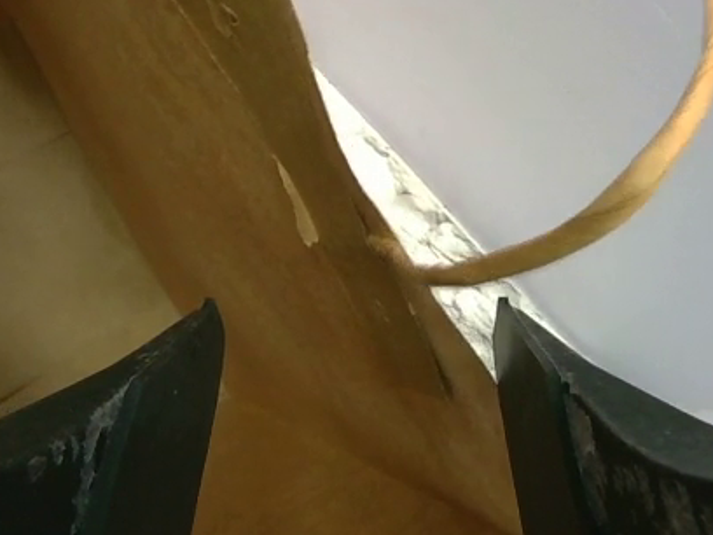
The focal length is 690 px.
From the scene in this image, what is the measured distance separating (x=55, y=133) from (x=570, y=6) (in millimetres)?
284

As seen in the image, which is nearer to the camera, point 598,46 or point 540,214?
point 598,46

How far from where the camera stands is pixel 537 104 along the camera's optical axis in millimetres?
378

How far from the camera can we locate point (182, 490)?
0.403 ft

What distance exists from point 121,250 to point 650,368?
0.398 m

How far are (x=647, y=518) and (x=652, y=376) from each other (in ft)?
1.719

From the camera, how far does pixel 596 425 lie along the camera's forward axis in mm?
83

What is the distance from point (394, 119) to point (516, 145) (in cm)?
9.6

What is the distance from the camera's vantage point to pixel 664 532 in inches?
2.38

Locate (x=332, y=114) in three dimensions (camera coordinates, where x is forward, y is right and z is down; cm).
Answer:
(48.0, -1.6, -10.8)

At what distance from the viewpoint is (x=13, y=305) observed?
0.380 meters

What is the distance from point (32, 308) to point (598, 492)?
0.368 meters

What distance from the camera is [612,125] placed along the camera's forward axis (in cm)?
35.5

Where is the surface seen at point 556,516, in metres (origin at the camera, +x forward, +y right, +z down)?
(0.098, 0.029, 0.036)

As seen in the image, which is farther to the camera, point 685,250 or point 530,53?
point 685,250

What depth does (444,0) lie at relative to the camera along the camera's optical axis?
36.0cm

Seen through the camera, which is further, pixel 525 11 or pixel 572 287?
pixel 572 287

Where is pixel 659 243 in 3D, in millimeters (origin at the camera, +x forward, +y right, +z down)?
(408, 184, -14)

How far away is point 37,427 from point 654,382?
0.539 meters

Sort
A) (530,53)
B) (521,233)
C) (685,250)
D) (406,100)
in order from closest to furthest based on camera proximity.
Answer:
(530,53) < (685,250) < (406,100) < (521,233)

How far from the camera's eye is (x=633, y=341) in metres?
0.516

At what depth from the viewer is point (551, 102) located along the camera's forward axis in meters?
0.370

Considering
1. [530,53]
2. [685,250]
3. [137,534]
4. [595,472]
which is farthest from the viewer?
[685,250]
